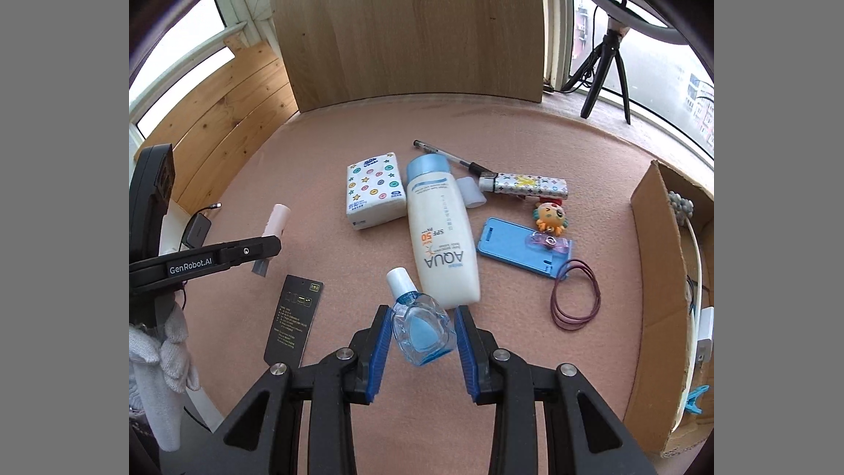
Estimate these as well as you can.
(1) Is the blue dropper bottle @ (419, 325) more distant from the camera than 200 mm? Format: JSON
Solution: {"value": false}
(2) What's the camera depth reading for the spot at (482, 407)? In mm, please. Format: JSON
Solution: {"value_mm": 123}
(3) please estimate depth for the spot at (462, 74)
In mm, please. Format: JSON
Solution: {"value_mm": 290}
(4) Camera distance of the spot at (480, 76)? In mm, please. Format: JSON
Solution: {"value_mm": 283}
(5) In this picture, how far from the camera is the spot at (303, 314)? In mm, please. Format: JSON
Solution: {"value_mm": 177}
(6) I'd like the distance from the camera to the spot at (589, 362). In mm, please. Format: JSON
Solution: {"value_mm": 119}
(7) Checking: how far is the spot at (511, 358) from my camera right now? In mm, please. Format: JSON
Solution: {"value_mm": 73}
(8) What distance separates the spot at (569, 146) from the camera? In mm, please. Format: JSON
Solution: {"value_mm": 220}
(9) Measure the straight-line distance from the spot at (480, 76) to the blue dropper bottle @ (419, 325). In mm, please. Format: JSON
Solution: {"value_mm": 389}
